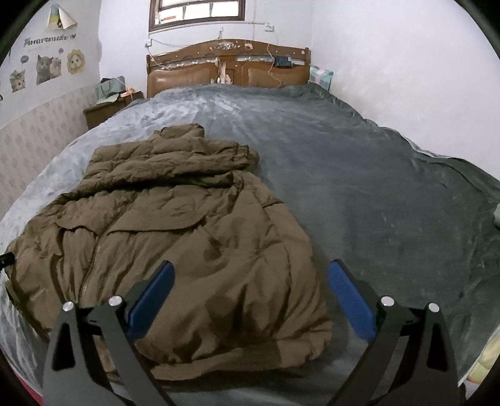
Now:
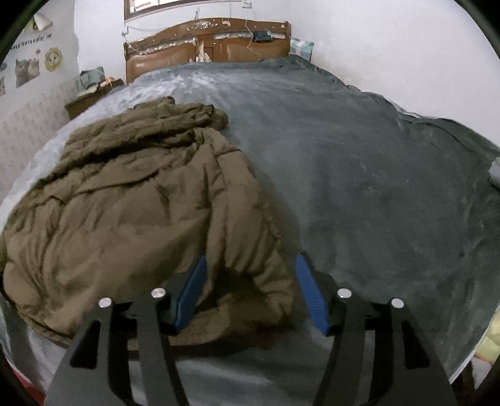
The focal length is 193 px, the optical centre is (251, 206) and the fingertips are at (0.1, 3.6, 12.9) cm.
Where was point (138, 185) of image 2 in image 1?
[187, 233]
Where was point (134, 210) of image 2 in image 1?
[188, 263]
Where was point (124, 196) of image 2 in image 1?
[174, 245]
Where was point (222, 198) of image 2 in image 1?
[278, 249]
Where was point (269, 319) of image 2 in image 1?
[312, 353]
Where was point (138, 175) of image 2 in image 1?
[185, 220]
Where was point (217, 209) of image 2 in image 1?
[273, 258]
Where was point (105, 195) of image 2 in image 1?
[152, 240]
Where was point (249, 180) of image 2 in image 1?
[303, 236]
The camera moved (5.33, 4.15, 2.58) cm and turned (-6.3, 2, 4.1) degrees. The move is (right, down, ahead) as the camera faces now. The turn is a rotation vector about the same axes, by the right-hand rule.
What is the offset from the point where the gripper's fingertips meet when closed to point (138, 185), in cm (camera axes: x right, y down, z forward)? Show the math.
Match in image 1: (187, 233)
Lens distortion: too large to triangulate
Estimated depth ≈ 21.0 cm
Right of the camera ≈ -14.0 cm
Down from the camera ≈ -2.5 cm
From the fingertips = (right, down, depth) − fingertips = (-14.0, -2.5, 21.0) − (0.1, 3.6, 12.9) = (-14.1, -6.1, 8.1) cm
Is that point where the fingertips would close? no
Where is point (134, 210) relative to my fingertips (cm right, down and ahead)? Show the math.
Match in image 1: (188, 263)
Lens distortion: too large to triangulate
Estimated depth ≈ 17.5 cm
Right of the camera ≈ -12.1 cm
Down from the camera ≈ 0.5 cm
From the fingertips = (right, down, depth) − fingertips = (-12.1, 0.5, 17.5) − (0.1, 3.6, 12.9) = (-12.2, -3.1, 4.6) cm
Is that point where the fingertips would close? no
